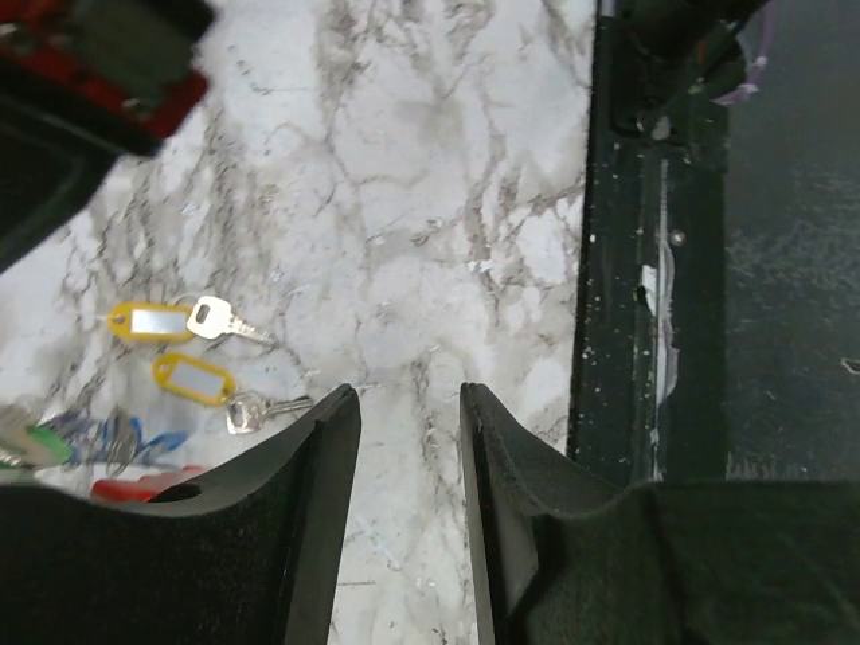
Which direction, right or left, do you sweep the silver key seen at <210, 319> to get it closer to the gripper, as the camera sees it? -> right
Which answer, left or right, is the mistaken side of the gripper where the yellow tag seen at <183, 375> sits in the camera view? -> right
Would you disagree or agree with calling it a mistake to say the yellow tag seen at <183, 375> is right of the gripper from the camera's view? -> agree
